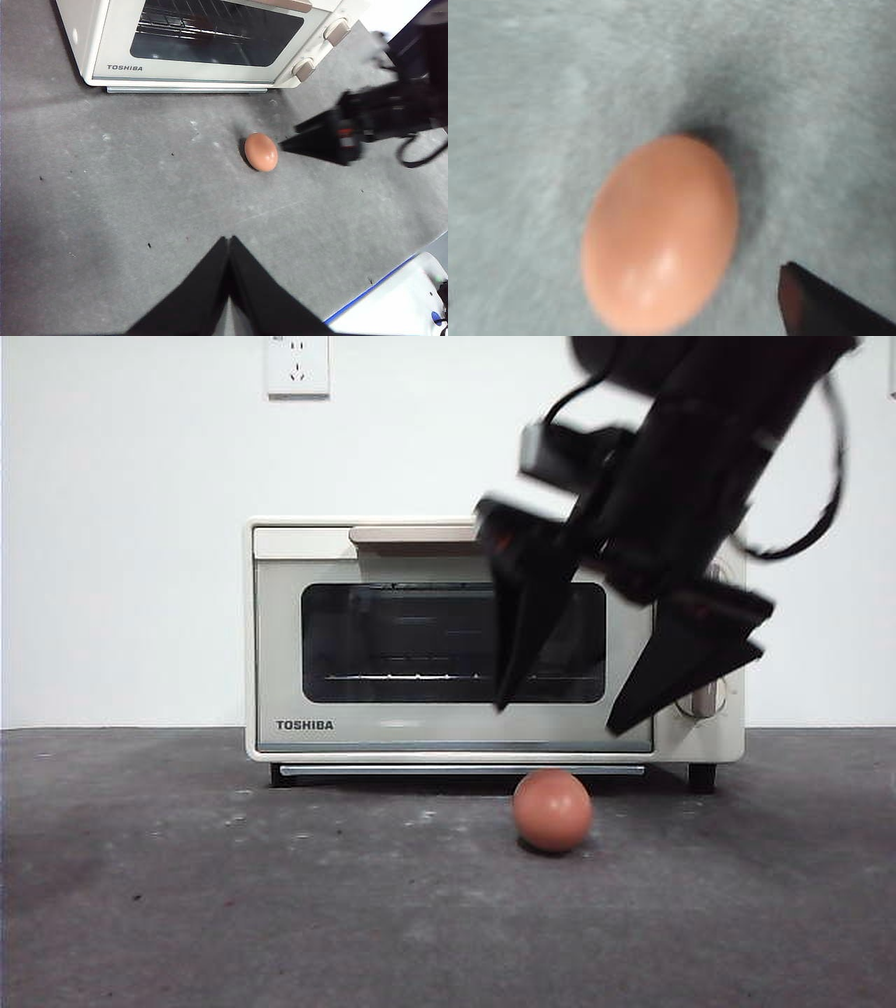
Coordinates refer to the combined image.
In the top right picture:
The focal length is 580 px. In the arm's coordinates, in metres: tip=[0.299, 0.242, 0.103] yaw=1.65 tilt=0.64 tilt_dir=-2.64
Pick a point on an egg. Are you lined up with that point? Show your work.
Egg: pixel (662, 237)
Spot straight below the gripper: (652, 279)
Gap right in the image: about 0.003 m
Gap up in the image: about 0.011 m
Image right, in the arm's axes = (cos(yaw), sin(yaw)) = (cos(1.65), sin(1.65)) = (-0.079, 0.997)
Image up, in the arm's axes = (-sin(yaw), cos(yaw)) = (-0.997, -0.079)
Move = gap right * image right + gap up * image up = 0.003 * (-0.079, 0.997) + 0.011 * (-0.997, -0.079) = (-0.011, 0.002) m
Goal = tip + move = (0.299, 0.242) + (-0.011, 0.002) = (0.288, 0.244) m
Length of the move = sqrt((-0.011)^2 + 0.002^2) = 0.011 m
Lined up (within 0.02 m)? 0.011 < 0.02, so yes
